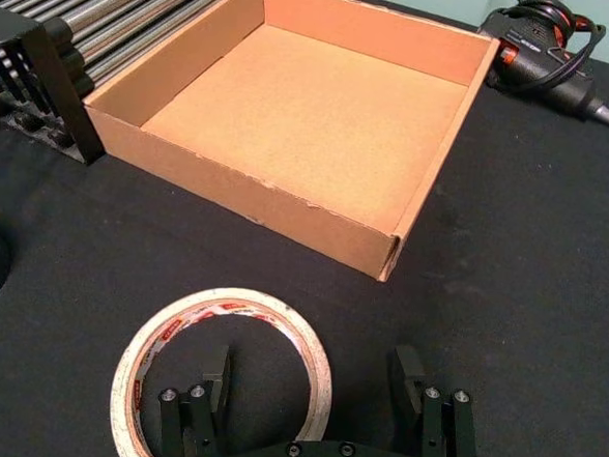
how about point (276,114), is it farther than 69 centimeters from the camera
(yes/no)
no
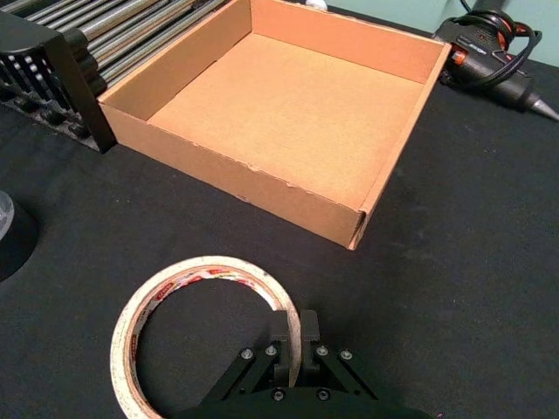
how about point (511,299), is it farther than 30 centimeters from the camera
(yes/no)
no
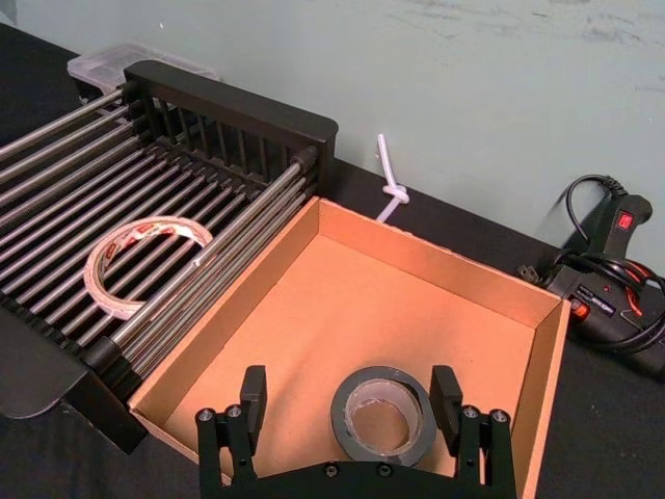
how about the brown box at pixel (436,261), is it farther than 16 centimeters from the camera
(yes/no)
yes
